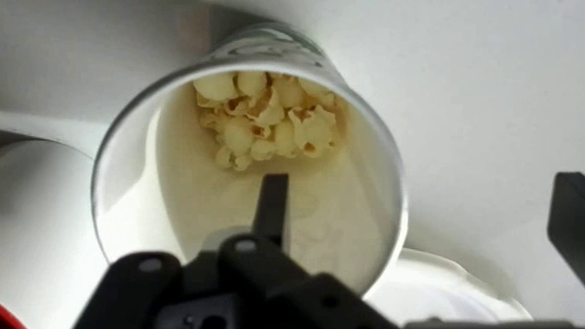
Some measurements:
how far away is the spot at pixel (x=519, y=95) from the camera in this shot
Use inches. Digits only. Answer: 10.2
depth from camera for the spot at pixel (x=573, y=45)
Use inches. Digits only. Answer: 9.8
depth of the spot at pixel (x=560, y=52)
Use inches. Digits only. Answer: 9.9
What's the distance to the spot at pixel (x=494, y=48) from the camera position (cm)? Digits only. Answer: 25.0
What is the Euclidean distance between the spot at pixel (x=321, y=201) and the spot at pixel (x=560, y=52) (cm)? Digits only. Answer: 13.1
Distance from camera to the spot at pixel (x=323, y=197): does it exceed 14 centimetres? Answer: Yep
